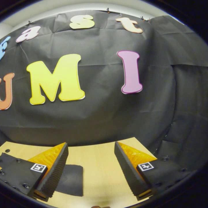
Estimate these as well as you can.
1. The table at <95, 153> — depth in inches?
18.6
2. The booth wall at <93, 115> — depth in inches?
20.0
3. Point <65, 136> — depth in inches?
20.1
